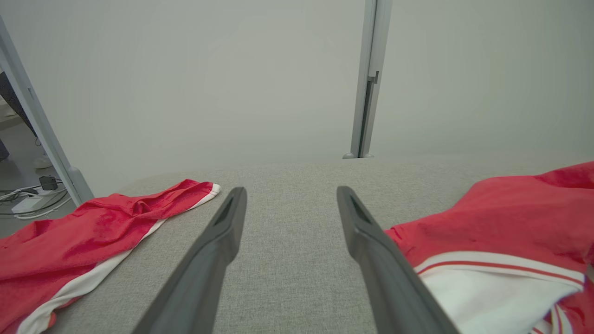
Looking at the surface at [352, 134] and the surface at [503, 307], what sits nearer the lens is the surface at [503, 307].
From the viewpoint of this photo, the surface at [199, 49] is 623 mm away.
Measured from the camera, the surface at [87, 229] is 246 mm away.
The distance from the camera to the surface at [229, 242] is 79 mm.
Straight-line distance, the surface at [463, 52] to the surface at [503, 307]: 744 mm.
